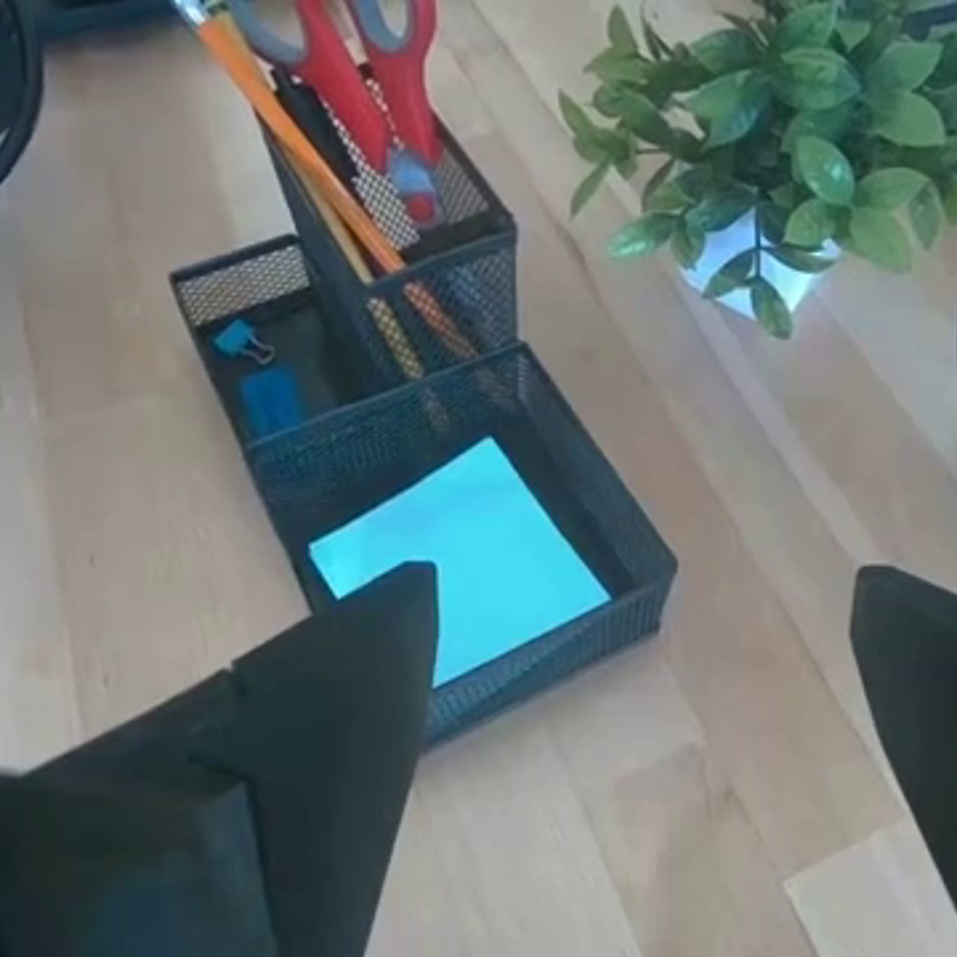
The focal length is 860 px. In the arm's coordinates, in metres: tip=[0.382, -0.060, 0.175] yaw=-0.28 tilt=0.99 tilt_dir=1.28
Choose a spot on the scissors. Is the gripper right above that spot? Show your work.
Scissors: pixel (397, 51)
Spot straight below the gripper: (593, 896)
Offset right in the picture: about -0.063 m
Offset up in the picture: about 0.206 m
Picture right, in the arm's axes = (cos(yaw), sin(yaw)) = (cos(-0.28), sin(-0.28)) = (0.961, -0.276)
Picture up, in the arm's axes = (-sin(yaw), cos(yaw)) = (0.276, 0.961)
Move = offset right * picture right + offset up * picture up = -0.063 * (0.961, -0.276) + 0.206 * (0.276, 0.961) = (-0.004, 0.215) m
New position = tip + move = (0.382, -0.060) + (-0.004, 0.215) = (0.378, 0.155) m
Length of the move = sqrt((-0.004)^2 + 0.215^2) = 0.215 m
Lined up (within 0.02 m)? 0.215 >= 0.02, so no
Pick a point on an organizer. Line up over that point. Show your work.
Organizer: pixel (455, 277)
Spot straight below the gripper: (593, 896)
Offset right in the picture: about -0.047 m
Offset up in the picture: about 0.168 m
Picture right, in the arm's axes = (cos(yaw), sin(yaw)) = (cos(-0.28), sin(-0.28)) = (0.961, -0.276)
Picture up, in the arm's axes = (-sin(yaw), cos(yaw)) = (0.276, 0.961)
Move = offset right * picture right + offset up * picture up = -0.047 * (0.961, -0.276) + 0.168 * (0.276, 0.961) = (0.001, 0.174) m
New position = tip + move = (0.382, -0.060) + (0.001, 0.174) = (0.383, 0.114) m
Length of the move = sqrt(0.001^2 + 0.174^2) = 0.174 m
Lined up before the move (within 0.02 m)? 0.174 >= 0.02, so no
